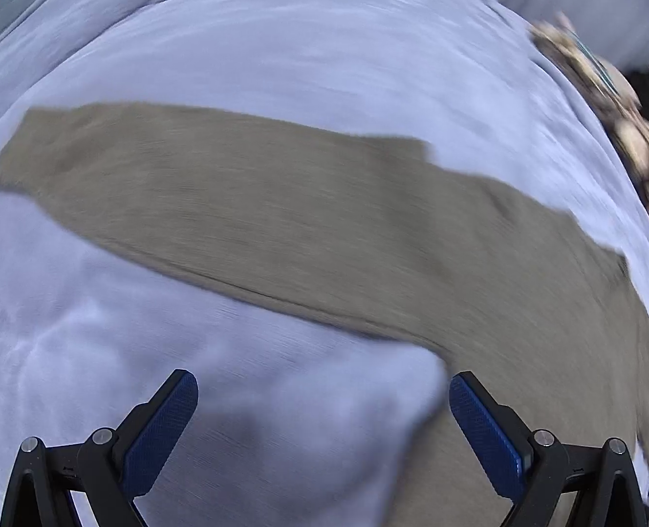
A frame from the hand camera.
[request] What's the distance to point (533, 207) from the camera position?
a: 5 in b: 9 in c: 18 in
[reply] b
[request] Is point (380, 138) further away from the camera than point (250, 367)?
a: Yes b: No
[reply] a
[request] I'd like to know the distance between point (242, 237) and point (533, 207).
a: 2 in b: 21 in c: 5 in d: 10 in
[reply] d
